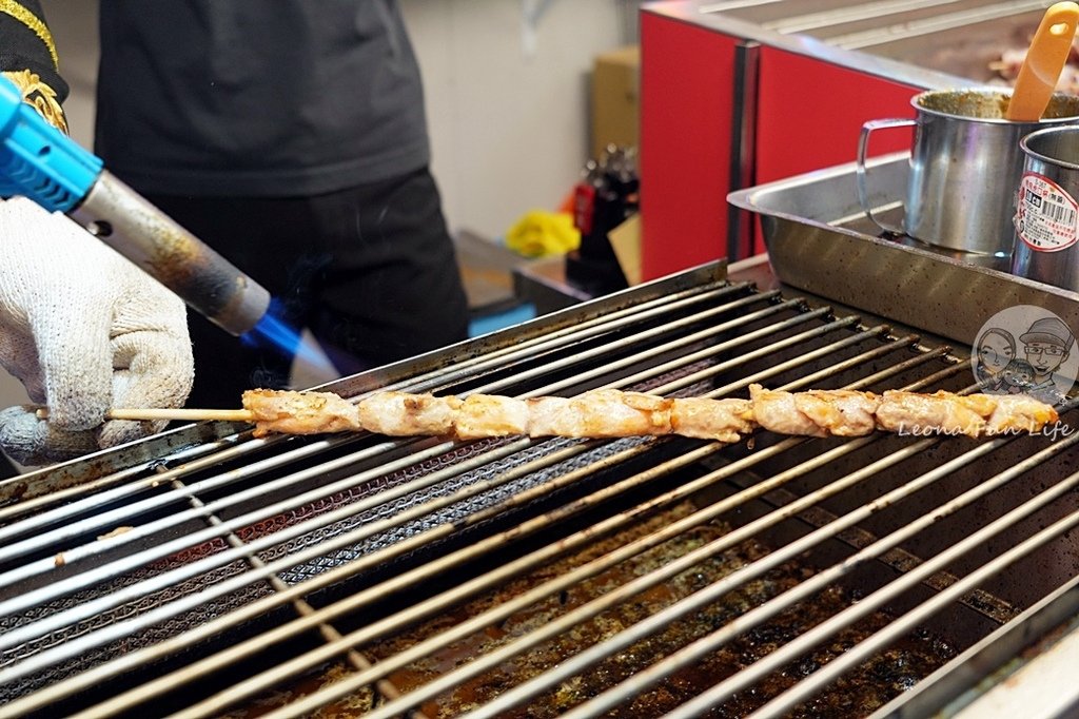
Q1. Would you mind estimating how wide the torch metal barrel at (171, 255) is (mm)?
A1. Around 25 mm.

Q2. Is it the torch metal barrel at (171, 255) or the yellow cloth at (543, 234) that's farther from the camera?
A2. The yellow cloth.

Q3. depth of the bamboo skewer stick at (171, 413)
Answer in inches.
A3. Around 25.1 in.

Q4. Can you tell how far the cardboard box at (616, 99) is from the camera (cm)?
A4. Around 175.7 cm.

